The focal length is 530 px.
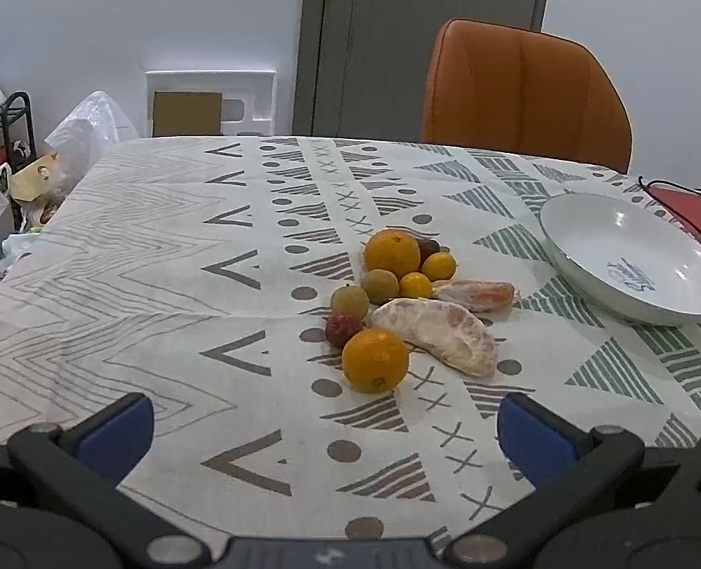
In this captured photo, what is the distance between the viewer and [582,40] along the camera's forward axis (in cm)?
149.3

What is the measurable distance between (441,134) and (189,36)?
1193mm

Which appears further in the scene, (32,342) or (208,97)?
(208,97)

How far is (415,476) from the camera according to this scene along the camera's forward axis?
0.854ft

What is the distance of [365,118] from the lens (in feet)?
6.095

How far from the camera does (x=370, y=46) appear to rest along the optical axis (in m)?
1.710

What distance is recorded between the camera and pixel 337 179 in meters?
0.551

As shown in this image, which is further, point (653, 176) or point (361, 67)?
point (361, 67)

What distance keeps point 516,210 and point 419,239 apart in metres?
0.163

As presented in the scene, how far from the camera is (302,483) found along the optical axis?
250 mm

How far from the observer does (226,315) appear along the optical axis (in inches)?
13.74

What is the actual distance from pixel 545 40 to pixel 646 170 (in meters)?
0.576

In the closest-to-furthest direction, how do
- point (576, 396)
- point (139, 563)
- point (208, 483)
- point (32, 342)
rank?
point (139, 563) < point (208, 483) < point (32, 342) < point (576, 396)

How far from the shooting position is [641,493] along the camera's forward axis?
8.1 centimetres

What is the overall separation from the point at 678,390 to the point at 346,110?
168.2cm

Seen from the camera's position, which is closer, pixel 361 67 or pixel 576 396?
pixel 576 396

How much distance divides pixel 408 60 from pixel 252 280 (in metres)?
1.618

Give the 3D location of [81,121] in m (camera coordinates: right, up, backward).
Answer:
(-0.876, 0.530, -1.482)

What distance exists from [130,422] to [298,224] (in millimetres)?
347

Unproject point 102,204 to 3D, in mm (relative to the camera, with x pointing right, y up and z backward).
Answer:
(-236, 76, -454)

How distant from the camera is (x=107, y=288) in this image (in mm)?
351

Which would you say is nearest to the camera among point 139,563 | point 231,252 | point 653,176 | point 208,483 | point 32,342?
point 139,563

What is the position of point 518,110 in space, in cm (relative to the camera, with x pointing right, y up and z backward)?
(33.0, 33.7, -94.3)
